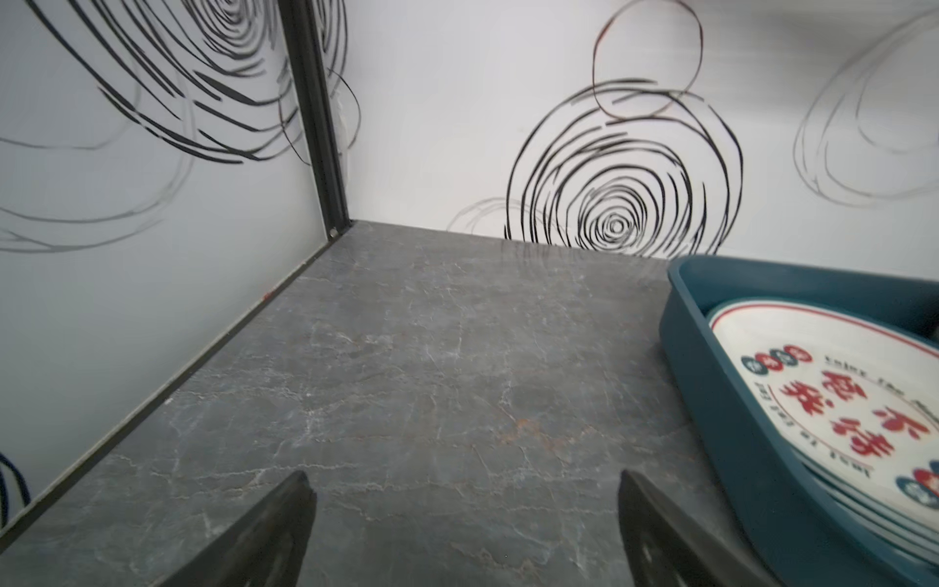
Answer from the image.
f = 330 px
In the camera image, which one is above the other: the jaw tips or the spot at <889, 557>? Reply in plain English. The jaw tips appear above the spot at <889, 557> in the camera image.
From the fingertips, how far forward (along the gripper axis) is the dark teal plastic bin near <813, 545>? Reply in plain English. The remaining forward travel before the fingers are even with the dark teal plastic bin near <813, 545> is 1.8 centimeters.
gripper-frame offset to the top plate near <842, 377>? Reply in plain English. Measured from the fingertips in the gripper's own frame, the top plate near <842, 377> lies 29.0 centimeters right, 7.5 centimeters down and 13.3 centimeters forward.
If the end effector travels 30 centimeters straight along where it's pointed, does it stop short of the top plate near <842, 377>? No.
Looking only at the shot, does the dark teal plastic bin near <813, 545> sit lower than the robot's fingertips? Yes.
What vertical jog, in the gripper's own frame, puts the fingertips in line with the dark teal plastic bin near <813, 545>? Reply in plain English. For the arm to point straight at the dark teal plastic bin near <813, 545>, its up/down shift in the gripper's own frame is 6.4 centimeters down.
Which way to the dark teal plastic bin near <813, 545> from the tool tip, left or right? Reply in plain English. To grasp the dark teal plastic bin near <813, 545>, the jaws have to slide right.
